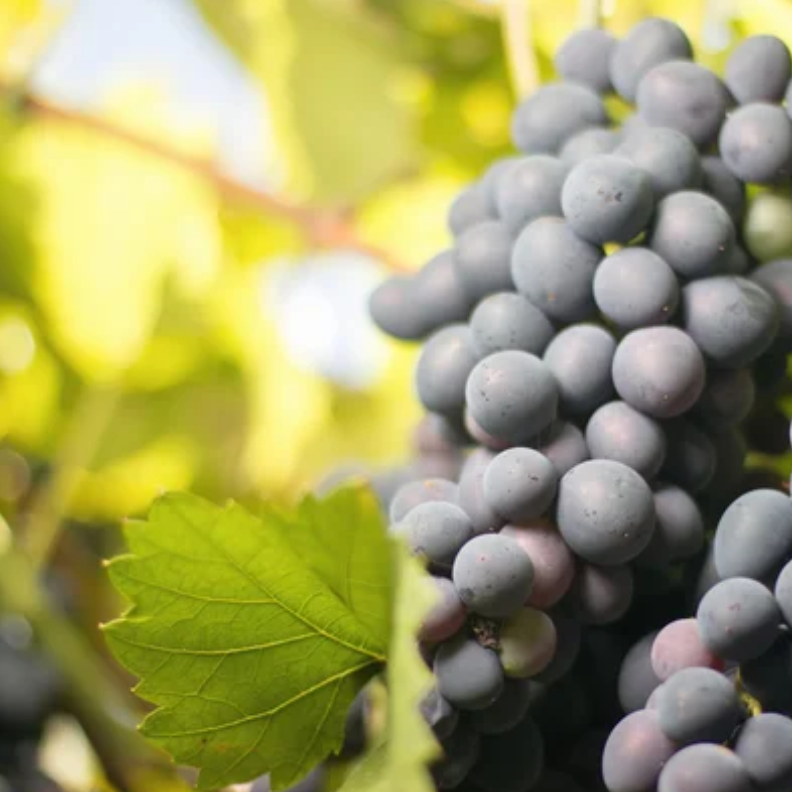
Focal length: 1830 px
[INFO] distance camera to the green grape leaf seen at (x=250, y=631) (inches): 11.2
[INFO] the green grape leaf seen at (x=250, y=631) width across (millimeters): 46
